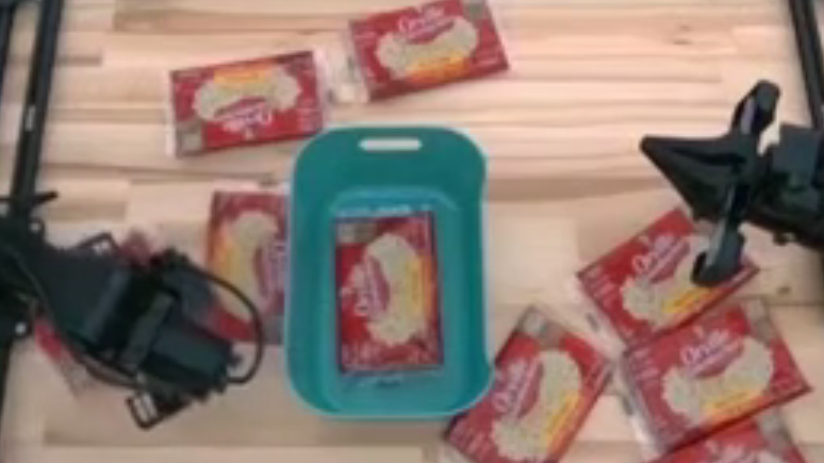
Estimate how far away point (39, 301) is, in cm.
73.1
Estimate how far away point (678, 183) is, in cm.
85.1
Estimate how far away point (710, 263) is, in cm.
78.3
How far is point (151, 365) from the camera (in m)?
0.818
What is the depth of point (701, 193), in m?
0.849
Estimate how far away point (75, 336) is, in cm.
74.2
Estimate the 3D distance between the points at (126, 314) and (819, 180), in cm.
55.7
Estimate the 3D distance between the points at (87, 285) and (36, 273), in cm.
3.8
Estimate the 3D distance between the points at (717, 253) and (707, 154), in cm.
9.8
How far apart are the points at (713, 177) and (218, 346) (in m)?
0.425
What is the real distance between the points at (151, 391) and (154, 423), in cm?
2.8
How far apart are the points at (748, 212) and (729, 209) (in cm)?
1.6
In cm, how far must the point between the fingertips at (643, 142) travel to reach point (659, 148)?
1.5
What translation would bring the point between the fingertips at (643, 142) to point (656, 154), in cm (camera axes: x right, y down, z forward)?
0.9, 1.0, -0.7
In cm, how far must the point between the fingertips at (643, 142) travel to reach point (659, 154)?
1.8
